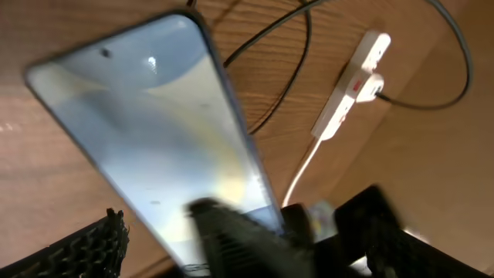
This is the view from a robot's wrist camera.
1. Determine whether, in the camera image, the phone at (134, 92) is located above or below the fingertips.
above
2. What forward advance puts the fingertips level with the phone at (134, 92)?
22 mm
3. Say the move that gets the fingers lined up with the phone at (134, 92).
42 mm left, 46 mm up
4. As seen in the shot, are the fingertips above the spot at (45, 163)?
no
